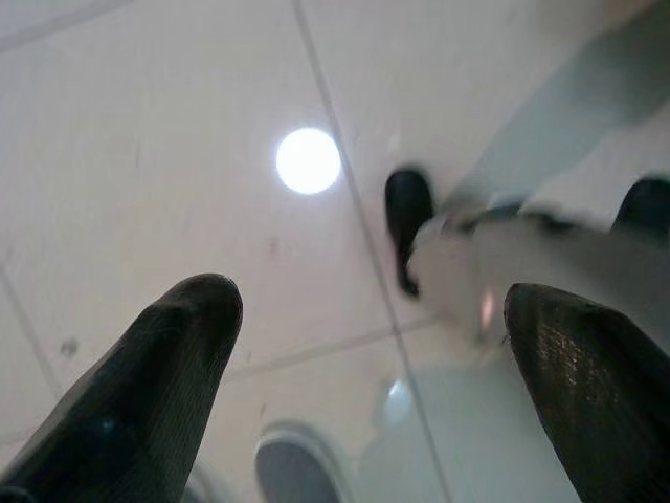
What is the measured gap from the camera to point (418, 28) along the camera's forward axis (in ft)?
1.86

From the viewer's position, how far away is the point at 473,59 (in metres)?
0.57

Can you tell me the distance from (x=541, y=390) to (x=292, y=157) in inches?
21.97

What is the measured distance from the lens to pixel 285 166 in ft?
2.01

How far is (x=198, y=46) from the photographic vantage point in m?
0.59

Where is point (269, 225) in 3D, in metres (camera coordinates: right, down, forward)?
(-0.101, -0.036, 0.633)

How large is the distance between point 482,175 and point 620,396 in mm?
577

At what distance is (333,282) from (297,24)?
0.36 metres

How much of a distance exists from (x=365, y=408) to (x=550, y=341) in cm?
63.7

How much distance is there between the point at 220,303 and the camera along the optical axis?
0.09 metres

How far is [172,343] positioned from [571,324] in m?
0.07

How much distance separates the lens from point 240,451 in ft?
2.28

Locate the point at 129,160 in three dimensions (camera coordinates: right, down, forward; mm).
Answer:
(-308, -132, 627)

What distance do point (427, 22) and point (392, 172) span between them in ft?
0.66

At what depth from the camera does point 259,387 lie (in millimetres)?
673

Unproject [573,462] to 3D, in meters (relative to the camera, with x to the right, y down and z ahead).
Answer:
(0.042, 0.038, 0.075)

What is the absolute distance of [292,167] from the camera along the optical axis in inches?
24.11

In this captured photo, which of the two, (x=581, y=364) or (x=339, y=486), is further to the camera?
(x=339, y=486)

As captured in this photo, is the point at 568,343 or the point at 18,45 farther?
the point at 18,45

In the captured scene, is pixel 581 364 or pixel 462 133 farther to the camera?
pixel 462 133

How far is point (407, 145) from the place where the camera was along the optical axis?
23.53 inches
